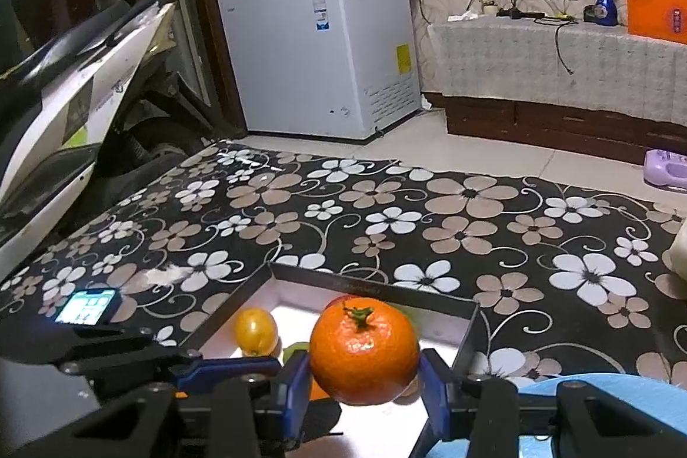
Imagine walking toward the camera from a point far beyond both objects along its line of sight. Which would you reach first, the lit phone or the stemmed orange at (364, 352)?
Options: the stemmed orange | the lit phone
the lit phone
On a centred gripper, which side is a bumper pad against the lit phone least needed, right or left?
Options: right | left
right
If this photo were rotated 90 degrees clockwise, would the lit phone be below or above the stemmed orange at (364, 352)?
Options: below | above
above
